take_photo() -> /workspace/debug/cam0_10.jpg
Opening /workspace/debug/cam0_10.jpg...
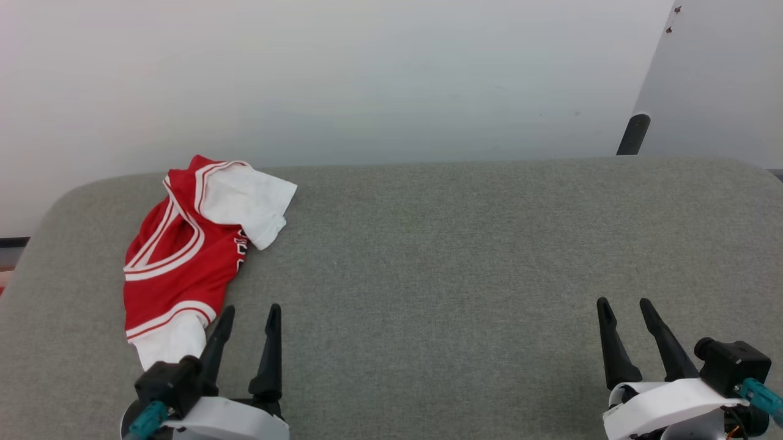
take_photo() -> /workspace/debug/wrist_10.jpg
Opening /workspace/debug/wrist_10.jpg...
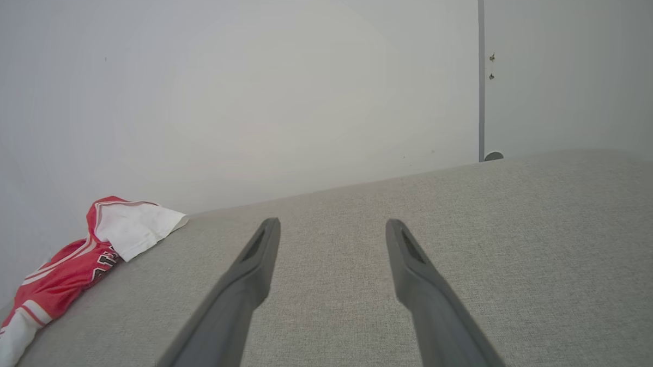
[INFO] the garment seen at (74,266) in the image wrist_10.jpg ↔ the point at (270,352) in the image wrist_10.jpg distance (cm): 36
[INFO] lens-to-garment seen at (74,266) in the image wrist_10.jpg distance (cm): 39
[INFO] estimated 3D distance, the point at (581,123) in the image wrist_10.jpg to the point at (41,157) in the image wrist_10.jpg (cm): 140
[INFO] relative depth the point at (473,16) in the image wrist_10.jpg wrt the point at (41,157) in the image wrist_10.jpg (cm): -24
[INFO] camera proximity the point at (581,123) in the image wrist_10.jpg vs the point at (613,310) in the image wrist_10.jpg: point at (613,310) in the image wrist_10.jpg
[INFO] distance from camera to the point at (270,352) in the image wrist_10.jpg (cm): 23
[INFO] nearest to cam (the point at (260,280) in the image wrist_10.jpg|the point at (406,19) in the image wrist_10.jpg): point at (260,280) in the image wrist_10.jpg
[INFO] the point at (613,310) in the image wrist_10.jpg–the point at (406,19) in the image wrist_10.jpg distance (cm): 52
